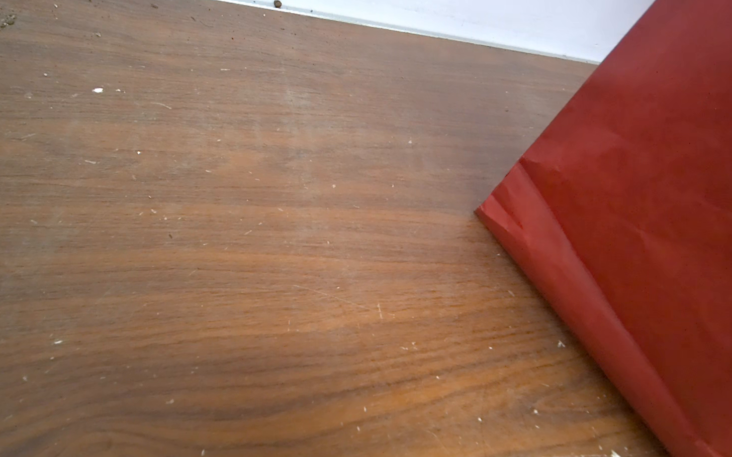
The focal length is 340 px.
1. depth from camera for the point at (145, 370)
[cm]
14.7
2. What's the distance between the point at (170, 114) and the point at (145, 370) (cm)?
16.9
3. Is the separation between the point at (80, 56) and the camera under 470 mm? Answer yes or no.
yes
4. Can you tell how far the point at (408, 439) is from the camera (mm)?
164
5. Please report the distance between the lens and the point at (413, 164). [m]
0.280
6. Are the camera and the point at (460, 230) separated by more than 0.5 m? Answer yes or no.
no
